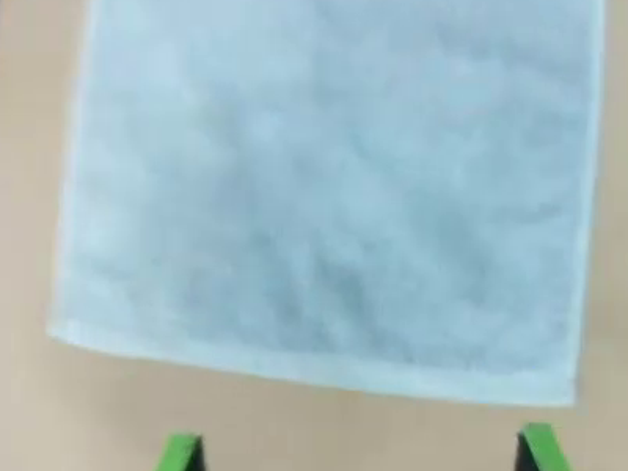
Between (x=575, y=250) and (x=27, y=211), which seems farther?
(x=27, y=211)

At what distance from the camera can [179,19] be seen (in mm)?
350

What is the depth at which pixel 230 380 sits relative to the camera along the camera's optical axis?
0.348 meters

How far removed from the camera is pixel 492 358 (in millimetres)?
314

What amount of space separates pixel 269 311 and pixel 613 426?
22.3 cm

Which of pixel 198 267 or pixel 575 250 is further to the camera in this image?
pixel 198 267

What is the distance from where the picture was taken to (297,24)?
334mm

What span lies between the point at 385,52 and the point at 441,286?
0.141 metres

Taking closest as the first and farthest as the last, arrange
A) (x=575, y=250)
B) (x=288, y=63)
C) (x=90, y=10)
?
(x=575, y=250) → (x=288, y=63) → (x=90, y=10)

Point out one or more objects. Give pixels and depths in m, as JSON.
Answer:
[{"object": "towel", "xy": [333, 137], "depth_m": 0.331}]

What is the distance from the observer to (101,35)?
36.3 centimetres

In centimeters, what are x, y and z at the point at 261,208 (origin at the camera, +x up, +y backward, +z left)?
(1.7, -34.0, 3.2)

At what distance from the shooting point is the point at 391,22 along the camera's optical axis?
0.322 meters

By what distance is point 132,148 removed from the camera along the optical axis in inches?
14.11

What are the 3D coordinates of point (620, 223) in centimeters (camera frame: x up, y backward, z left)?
(1.0, -29.6, -17.6)

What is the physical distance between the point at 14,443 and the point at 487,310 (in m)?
0.370

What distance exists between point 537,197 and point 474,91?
0.231 feet

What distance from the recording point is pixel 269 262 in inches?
13.40
